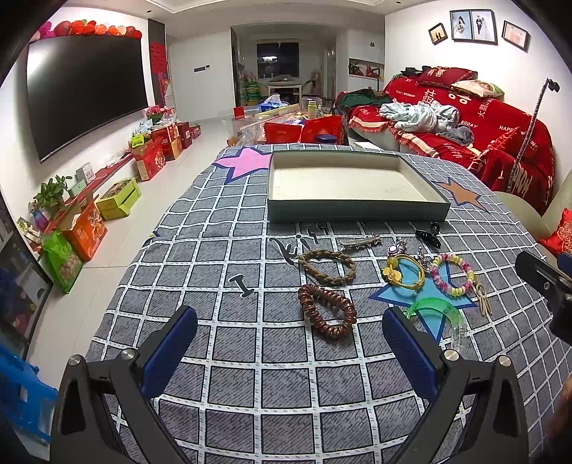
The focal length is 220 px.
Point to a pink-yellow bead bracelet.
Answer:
(452, 275)

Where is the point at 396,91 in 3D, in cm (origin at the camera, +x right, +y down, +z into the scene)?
(141.3, -200.6, 212.1)

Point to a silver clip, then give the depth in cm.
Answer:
(359, 243), 25.5 cm

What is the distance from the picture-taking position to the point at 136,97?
1.747 metres

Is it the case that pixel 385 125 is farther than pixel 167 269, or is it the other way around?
pixel 385 125

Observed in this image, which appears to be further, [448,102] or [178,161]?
[178,161]

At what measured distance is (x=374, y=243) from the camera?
10.29 inches

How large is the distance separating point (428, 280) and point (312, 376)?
0.554ft

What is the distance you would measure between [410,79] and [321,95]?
3.479m

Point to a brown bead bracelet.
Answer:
(327, 316)

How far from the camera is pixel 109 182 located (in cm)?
140.0

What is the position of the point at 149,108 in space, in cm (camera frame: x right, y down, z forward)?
(-191.8, -188.1, 217.3)

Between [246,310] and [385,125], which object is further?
[385,125]

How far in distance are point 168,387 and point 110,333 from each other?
3.96 inches

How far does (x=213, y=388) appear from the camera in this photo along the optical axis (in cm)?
14.1

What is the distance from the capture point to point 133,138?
74.03 inches

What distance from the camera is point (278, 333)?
7.12 inches

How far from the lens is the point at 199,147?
2526 millimetres

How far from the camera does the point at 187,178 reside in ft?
5.842

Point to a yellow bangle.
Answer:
[404, 273]

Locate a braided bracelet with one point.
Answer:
(327, 268)

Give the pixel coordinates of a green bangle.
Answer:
[440, 308]
